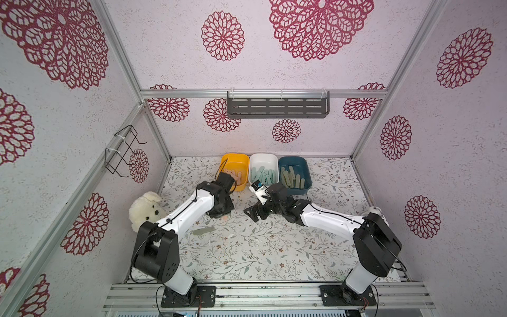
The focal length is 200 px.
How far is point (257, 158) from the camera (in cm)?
116.7
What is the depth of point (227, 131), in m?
1.14
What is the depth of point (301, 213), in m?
0.62
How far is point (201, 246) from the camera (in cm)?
88.5
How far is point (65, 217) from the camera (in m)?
0.56
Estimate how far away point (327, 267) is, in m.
0.83
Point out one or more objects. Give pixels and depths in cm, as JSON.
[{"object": "dark teal storage box", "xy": [300, 164], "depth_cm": 116.3}, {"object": "aluminium front rail", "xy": [155, 294], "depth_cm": 70.9}]
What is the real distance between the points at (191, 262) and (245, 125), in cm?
74.2
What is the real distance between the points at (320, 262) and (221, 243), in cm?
44.0
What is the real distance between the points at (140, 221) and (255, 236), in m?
0.48
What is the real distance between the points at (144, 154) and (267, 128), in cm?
67.5
